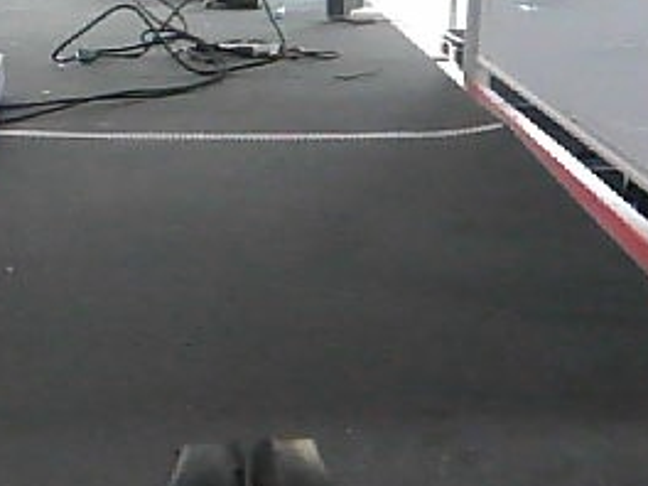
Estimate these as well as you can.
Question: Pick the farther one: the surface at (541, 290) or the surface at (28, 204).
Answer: surface at (28, 204)

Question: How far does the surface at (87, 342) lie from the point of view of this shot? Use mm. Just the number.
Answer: 729

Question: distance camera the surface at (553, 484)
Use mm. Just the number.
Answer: 568

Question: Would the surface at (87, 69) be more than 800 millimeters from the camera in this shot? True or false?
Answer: True

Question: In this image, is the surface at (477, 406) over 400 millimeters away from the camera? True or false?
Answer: True

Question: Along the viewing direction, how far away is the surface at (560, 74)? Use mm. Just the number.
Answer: 1328

